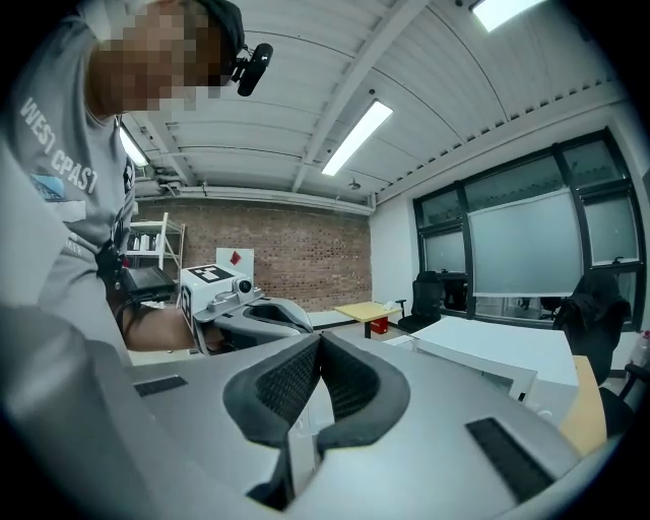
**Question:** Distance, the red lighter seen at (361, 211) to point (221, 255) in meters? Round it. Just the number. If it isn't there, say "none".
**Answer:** none

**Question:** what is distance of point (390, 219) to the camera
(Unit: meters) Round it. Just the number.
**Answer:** 3.2

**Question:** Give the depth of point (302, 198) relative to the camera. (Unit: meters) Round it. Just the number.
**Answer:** 2.7

